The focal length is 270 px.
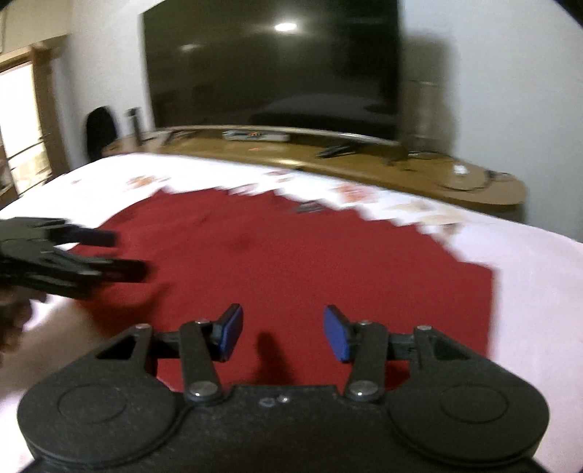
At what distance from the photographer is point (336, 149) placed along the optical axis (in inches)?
33.11

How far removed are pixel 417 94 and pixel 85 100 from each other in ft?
9.69

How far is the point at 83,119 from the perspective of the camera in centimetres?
206.0

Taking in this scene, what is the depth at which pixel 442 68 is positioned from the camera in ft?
2.38

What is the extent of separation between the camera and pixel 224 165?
52.2cm

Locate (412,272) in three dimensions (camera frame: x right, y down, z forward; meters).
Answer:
(0.120, 0.023, 0.238)

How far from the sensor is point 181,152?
3.310 feet

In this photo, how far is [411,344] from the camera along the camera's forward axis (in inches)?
3.43

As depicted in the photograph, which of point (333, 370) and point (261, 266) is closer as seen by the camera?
point (333, 370)

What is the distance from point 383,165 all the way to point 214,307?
0.73 m

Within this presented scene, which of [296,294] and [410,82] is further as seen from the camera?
[410,82]

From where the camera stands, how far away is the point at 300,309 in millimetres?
211

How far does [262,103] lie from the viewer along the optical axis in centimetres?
90.5

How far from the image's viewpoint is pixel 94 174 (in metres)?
0.55

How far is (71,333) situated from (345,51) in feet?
3.03

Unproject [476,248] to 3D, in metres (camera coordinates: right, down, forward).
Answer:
(0.235, 0.000, 0.274)

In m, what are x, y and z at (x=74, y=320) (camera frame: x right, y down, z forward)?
(-0.200, 0.068, 0.189)

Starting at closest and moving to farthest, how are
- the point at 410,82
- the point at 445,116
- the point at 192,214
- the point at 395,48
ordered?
the point at 192,214 → the point at 395,48 → the point at 410,82 → the point at 445,116

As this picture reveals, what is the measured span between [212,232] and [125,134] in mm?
2179

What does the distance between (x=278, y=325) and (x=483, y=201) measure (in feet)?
2.35

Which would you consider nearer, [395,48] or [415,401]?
[415,401]

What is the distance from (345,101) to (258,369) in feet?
2.77

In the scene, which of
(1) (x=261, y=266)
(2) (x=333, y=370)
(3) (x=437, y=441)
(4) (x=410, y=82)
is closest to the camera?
(3) (x=437, y=441)
